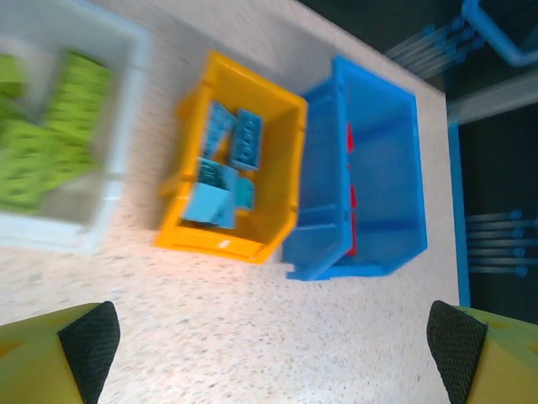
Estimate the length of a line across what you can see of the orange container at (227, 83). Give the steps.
Real span ≈ 18.1 cm
Edges: (219, 255), (251, 72)
Apparent span = √((251 - 219)² + (255 - 72)²) = 186 px
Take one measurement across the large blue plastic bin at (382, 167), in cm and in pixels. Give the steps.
Real span ≈ 25.5 cm
Edges: (342, 57), (356, 275)
Apparent span = √((356 - 342)² + (275 - 57)²) = 218 px
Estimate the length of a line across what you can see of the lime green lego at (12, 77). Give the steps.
Real span ≈ 2.9 cm
Edges: (12, 56), (12, 97)
Apparent span = 97 - 56 = 41 px
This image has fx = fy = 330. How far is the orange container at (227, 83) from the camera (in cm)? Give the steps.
Distance from the camera = focal length · real span / apparent span = 330 · 18.1 / 186 = 32.1 cm
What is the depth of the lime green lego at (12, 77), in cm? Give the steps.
Distance from the camera = focal length · real span / apparent span = 330 · 2.9 / 41 = 23.3 cm
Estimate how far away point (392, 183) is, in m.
0.439
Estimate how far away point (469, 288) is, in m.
0.700
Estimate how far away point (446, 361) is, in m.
0.084
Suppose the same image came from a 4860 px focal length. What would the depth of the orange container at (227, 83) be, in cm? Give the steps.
Distance from the camera = focal length · real span / apparent span = 4860 · 18.1 / 186 = 472.9 cm
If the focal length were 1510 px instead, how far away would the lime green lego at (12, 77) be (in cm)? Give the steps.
Distance from the camera = focal length · real span / apparent span = 1510 · 2.9 / 41 = 106.8 cm
